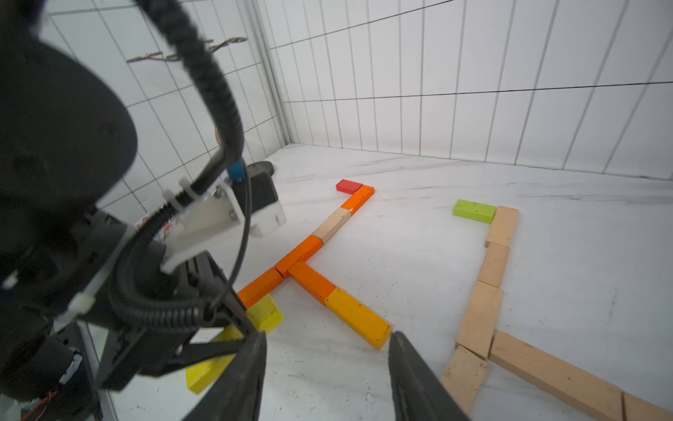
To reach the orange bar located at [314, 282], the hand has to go left.
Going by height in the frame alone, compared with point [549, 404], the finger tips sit higher.
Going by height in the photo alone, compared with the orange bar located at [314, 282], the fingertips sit lower.
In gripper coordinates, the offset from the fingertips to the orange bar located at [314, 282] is 22 mm left, 164 mm down and 212 mm forward.
